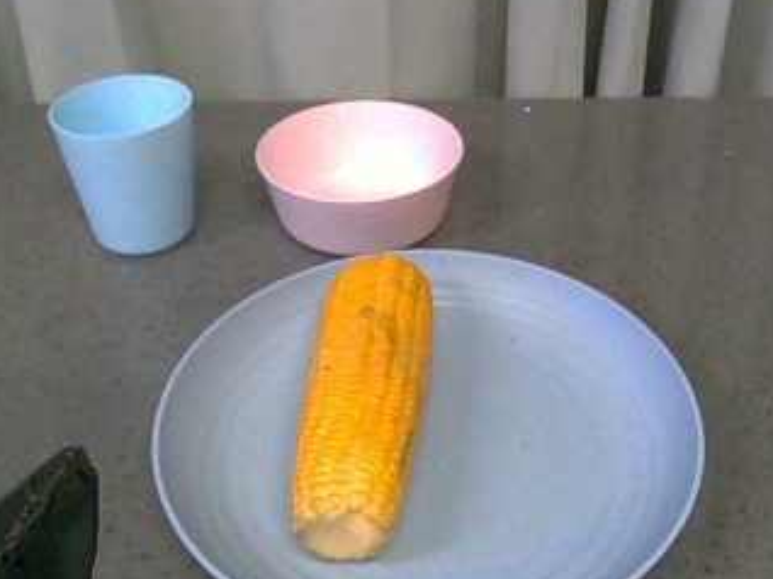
- Does the cup at (108, 154) measure less than 100 mm from side to side?
- yes
- Check whether the width of the corn at (360, 409) is under 80 mm.
- yes
- length the cup at (108, 154) please
Report lengths in millimeters. A rough figure will do. Tell me briefly.
- close to 106 mm
- which is deeper the cup at (108, 154) or the corn at (360, 409)
Answer in a sentence.
- The cup is deeper.
